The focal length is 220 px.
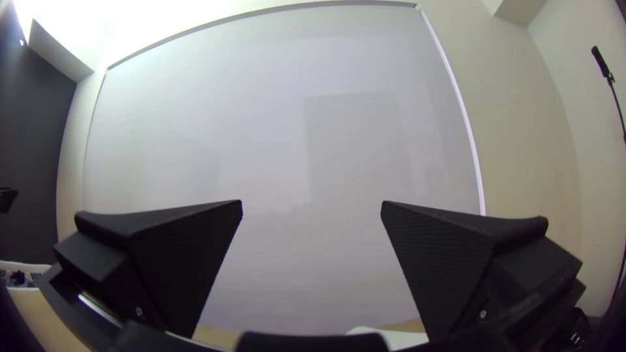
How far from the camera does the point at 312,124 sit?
718 mm

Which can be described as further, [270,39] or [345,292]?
[270,39]

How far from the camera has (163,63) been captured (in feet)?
2.817

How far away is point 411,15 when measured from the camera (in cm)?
83.9

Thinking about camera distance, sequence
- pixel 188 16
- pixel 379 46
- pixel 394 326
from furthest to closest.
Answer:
pixel 188 16 → pixel 379 46 → pixel 394 326

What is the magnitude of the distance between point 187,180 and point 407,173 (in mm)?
739

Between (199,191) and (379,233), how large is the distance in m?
0.597

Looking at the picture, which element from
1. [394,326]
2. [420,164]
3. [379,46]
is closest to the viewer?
[394,326]

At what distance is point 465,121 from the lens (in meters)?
0.697

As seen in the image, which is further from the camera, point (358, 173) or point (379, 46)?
point (379, 46)

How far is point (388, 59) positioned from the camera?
77.2 cm

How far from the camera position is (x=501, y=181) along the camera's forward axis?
0.628m

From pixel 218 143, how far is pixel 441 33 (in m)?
1.063

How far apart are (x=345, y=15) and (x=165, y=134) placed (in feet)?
2.948

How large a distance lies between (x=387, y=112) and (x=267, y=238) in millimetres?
562

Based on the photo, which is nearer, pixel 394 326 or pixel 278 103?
pixel 394 326

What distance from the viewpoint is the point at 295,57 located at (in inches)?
31.23

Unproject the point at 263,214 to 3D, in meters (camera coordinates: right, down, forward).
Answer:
(-0.154, 0.198, 0.655)

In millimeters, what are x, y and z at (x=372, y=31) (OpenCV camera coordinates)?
(245, -487, 813)

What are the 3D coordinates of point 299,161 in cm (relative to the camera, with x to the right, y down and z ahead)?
(-4.3, 3.7, 69.0)

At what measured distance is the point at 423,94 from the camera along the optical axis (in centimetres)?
72.8

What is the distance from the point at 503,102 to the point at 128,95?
180.4 cm

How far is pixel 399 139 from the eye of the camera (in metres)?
0.692
